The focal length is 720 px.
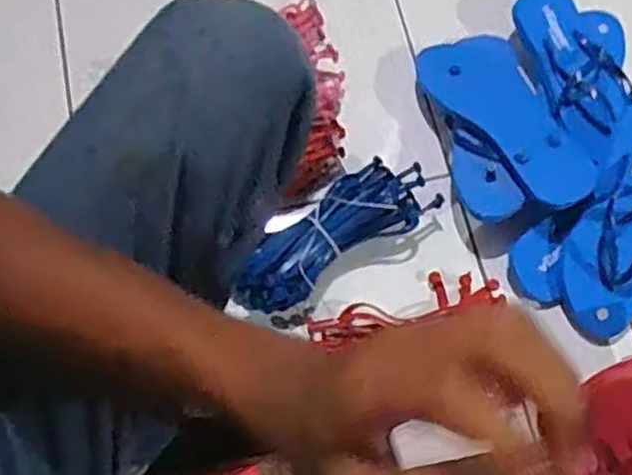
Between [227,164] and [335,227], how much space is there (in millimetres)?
324

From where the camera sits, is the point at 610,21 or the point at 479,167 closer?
the point at 479,167

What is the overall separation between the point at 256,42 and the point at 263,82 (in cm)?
2.3

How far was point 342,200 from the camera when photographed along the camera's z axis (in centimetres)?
72.6

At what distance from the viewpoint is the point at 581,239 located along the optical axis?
0.717 m

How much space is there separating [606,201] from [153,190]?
48.4 cm

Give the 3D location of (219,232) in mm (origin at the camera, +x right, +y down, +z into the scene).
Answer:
(-58, -3, 434)

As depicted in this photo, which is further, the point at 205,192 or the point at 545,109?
the point at 545,109

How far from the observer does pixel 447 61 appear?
0.785 meters

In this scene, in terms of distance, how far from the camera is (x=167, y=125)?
0.404 m

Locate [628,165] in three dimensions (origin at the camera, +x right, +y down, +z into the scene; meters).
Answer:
(0.322, -0.074, 0.730)

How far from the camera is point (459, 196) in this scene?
757mm

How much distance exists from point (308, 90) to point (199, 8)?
7.6cm

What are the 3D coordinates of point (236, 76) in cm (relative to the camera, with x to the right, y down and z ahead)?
(-4.4, -8.8, 39.8)

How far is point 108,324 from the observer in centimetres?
34.2

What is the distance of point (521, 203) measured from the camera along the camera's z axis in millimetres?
724

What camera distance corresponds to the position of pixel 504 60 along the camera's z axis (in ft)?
2.562

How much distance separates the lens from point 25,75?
39.17 inches

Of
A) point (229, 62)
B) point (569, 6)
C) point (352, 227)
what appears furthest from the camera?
point (569, 6)

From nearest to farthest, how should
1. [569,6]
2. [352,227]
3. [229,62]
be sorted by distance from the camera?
[229,62] → [352,227] → [569,6]

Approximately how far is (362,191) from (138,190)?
345 millimetres

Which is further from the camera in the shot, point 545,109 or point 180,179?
point 545,109

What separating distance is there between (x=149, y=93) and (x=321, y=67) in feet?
1.390
